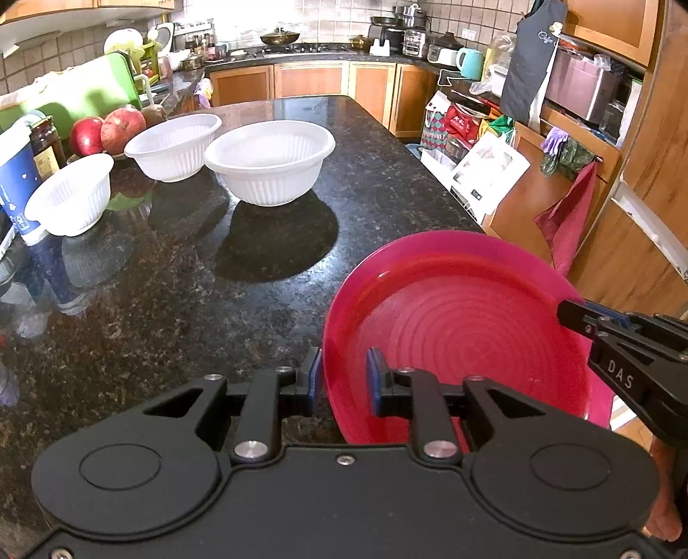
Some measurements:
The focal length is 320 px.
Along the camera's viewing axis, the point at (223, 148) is 11.8 inches out.
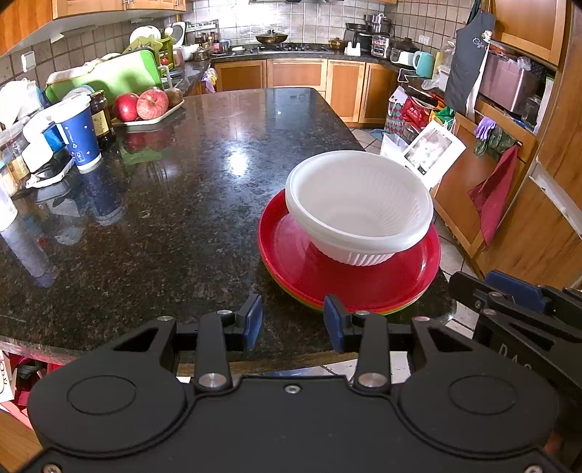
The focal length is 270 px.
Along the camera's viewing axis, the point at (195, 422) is 1.8 inches out.
